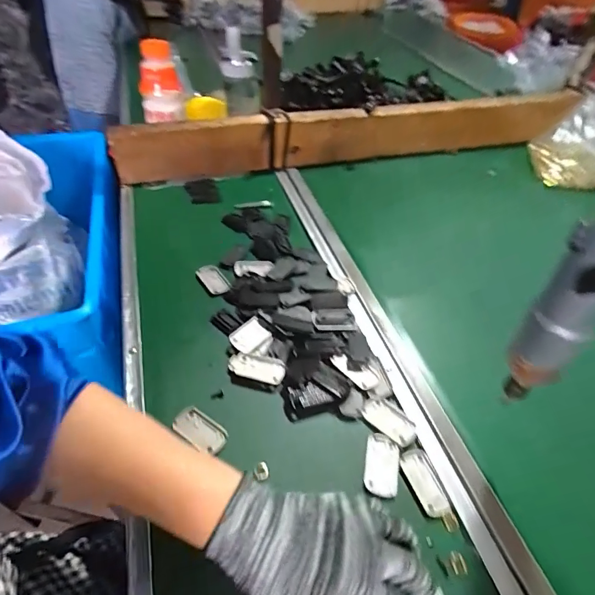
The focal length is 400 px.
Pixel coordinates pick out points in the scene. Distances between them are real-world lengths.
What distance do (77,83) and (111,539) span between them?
1197 millimetres

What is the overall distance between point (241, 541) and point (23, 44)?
1867 mm

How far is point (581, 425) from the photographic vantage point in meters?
0.47

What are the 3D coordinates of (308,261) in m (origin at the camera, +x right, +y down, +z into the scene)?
(0.016, -0.050, 0.562)

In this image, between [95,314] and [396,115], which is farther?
[396,115]

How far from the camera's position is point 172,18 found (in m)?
1.28

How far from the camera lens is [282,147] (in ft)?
2.32

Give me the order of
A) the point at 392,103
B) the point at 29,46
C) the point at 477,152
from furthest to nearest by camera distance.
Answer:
the point at 29,46 → the point at 477,152 → the point at 392,103

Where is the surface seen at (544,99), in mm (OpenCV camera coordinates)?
(510, -409, 837)

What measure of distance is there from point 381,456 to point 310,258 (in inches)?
11.15

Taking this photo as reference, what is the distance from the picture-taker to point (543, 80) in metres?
1.02

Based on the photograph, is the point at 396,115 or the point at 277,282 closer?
the point at 277,282

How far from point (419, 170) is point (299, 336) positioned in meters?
0.46

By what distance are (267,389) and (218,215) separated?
0.36m

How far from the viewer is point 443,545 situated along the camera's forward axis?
0.33 m

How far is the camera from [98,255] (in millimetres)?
613

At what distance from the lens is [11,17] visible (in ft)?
4.92

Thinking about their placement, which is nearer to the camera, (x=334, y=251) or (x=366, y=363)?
(x=366, y=363)

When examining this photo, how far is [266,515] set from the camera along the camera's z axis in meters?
0.27

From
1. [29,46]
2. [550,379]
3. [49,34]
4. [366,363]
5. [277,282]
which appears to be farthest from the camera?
[29,46]

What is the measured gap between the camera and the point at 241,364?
43.6 cm

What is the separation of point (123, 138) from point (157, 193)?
0.316ft

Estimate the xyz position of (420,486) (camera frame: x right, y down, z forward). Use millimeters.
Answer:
(110, 169, 361)
